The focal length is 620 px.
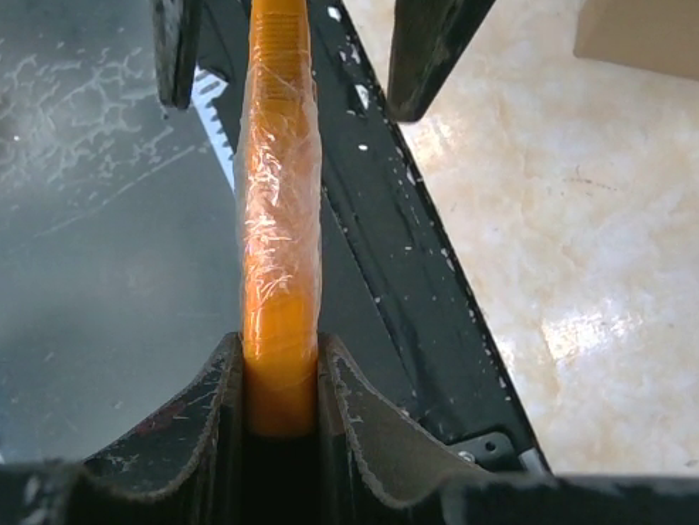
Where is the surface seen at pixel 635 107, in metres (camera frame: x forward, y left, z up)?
(0.394, -0.177, 0.097)

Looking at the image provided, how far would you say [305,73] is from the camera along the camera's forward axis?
0.412 feet

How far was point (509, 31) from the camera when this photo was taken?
40.6 centimetres

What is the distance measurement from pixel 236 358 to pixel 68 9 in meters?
0.470

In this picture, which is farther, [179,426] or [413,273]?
[413,273]

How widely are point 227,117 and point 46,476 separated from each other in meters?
0.448

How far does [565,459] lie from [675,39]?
278mm

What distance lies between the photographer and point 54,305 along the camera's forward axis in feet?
1.716

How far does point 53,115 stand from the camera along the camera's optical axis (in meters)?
0.496

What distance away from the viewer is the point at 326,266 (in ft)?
1.486

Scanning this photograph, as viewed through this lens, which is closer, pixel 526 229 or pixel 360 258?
pixel 526 229

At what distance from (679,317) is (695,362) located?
31mm

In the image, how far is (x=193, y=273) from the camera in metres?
0.484

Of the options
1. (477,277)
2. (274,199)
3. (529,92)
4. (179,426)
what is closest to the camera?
(179,426)

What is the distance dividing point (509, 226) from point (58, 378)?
40.7 centimetres

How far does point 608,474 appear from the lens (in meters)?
0.428

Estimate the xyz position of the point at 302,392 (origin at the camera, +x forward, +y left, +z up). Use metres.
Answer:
(0.103, 0.008, -0.022)

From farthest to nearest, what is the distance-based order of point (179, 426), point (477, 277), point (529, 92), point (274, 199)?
point (477, 277)
point (529, 92)
point (274, 199)
point (179, 426)

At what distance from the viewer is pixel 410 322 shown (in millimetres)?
449

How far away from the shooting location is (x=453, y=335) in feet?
1.453

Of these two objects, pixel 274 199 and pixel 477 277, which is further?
pixel 477 277

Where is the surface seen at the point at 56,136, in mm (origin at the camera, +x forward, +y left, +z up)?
(497, 248, 106)

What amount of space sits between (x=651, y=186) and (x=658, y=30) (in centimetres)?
12.5
